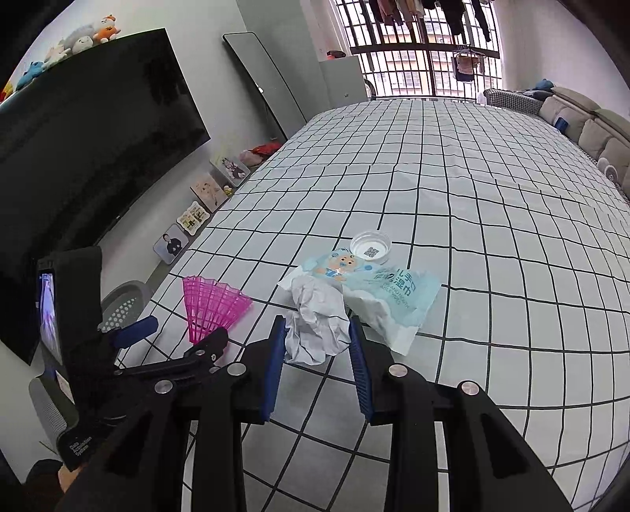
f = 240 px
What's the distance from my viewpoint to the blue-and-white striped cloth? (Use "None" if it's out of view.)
None
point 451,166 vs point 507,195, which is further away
point 451,166
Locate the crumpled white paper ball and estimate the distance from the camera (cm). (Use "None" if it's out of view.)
315,323, 11.4 centimeters
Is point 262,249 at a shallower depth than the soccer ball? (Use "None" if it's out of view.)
None
